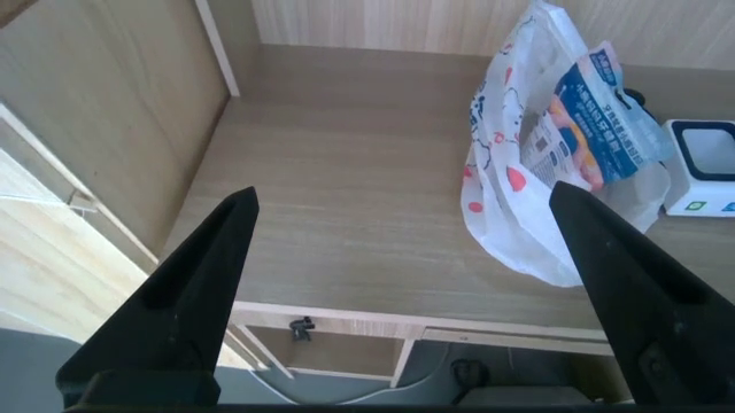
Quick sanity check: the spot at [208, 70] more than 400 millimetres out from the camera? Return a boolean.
True

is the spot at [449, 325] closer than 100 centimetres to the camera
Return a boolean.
True

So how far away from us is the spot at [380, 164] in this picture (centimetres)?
50.4 centimetres

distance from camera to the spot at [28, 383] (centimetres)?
101.7 centimetres

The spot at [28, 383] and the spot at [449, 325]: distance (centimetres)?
118.9 centimetres

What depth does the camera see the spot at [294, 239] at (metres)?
0.441 metres

